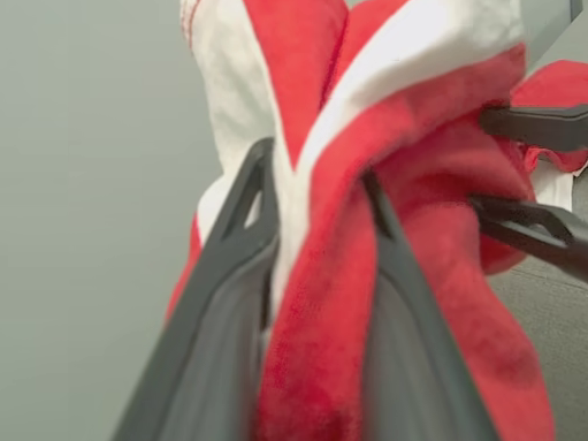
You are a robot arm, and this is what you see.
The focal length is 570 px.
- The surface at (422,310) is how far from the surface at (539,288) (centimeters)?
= 46.5
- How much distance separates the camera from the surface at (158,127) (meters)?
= 0.618
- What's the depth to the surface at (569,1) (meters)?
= 1.354
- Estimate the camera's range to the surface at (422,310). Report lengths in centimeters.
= 7.8
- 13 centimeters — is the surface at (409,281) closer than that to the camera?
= Yep.
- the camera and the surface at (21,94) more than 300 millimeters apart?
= Yep.
